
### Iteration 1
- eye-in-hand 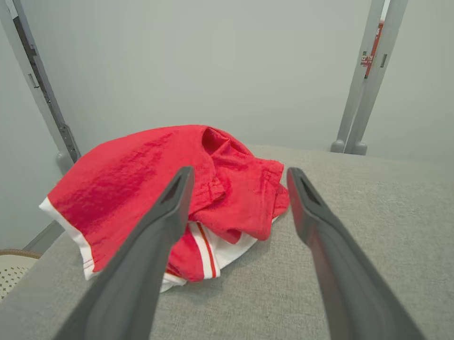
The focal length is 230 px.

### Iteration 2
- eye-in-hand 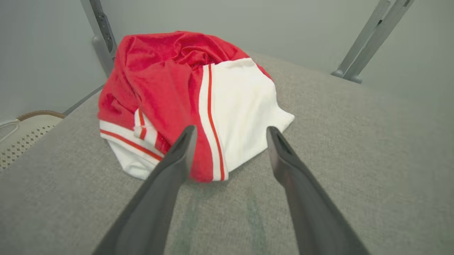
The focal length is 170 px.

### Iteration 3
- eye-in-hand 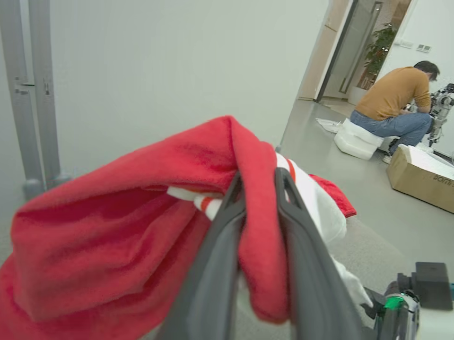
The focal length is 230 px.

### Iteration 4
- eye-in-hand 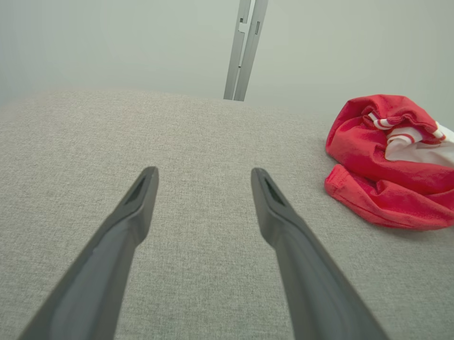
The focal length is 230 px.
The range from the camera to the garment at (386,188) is 260 millimeters.
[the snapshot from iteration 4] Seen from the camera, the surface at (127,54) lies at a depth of 696 millimeters.
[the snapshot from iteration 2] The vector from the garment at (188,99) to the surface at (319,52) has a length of 592 millimeters.
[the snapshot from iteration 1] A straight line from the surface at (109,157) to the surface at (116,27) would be 616 millimeters long.
